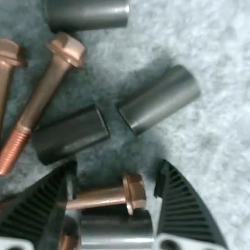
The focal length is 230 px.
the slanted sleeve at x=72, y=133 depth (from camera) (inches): 4.0
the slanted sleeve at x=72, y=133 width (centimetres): 1.5
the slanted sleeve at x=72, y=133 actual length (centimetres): 3.2
